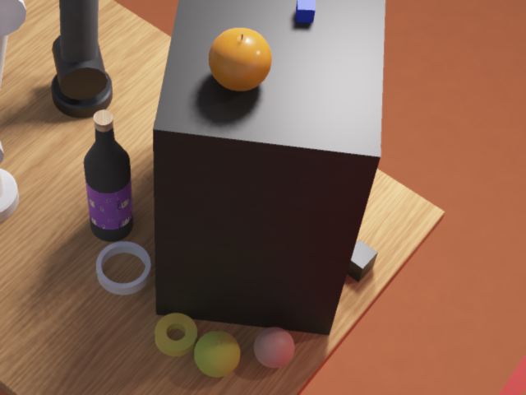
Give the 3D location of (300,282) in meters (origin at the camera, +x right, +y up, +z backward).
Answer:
(0.059, -0.133, -1.594)

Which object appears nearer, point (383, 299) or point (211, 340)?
point (211, 340)

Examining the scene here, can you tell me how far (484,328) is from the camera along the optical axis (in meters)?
2.792

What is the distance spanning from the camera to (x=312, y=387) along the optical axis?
8.706 feet

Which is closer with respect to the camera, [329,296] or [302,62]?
[302,62]

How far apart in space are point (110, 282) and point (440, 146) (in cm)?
166.0

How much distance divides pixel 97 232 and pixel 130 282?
0.121 m

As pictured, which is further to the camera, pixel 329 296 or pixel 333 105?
pixel 329 296

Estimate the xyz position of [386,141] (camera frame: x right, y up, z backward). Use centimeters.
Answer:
(38.2, 17.4, -314.0)

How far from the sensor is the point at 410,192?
75.26 inches

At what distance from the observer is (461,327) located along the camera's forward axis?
2.788 meters

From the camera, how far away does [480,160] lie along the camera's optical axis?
312.5 centimetres

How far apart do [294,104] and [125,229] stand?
547 millimetres

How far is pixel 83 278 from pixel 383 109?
5.470ft

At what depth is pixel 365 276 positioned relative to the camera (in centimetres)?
180.0

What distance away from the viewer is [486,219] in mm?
3001

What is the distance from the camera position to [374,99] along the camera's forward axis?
137.0 cm
